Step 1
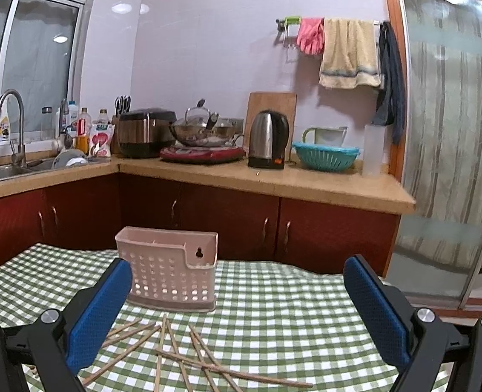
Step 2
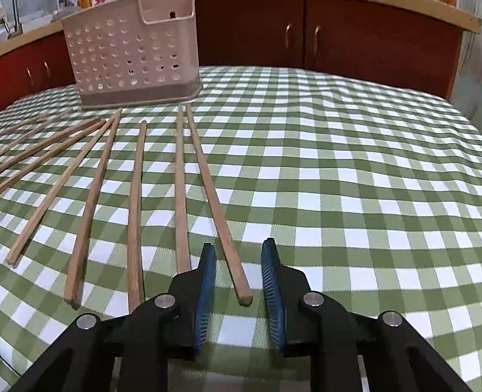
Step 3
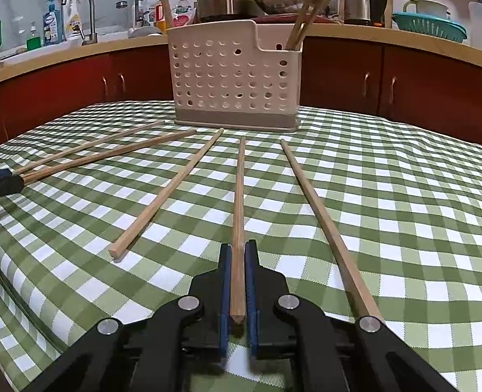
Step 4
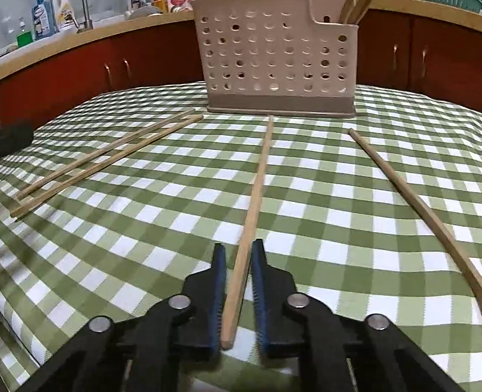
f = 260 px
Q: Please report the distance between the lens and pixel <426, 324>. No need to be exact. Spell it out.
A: Three inches
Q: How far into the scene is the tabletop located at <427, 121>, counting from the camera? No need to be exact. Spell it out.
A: Ten inches
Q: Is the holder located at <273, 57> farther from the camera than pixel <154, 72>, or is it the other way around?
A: Pixel <154, 72>
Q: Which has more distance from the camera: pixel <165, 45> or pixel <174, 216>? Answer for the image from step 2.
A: Pixel <165, 45>
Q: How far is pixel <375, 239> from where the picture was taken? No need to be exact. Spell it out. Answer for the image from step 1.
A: Twenty-seven inches
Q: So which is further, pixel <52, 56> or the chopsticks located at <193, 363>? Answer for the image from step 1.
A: Pixel <52, 56>
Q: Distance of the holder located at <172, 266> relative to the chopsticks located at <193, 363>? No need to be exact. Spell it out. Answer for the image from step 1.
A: Seven inches
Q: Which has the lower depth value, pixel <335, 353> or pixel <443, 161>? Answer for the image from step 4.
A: Pixel <335, 353>
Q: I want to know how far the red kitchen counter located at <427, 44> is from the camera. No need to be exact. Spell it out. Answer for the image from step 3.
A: Fifteen inches
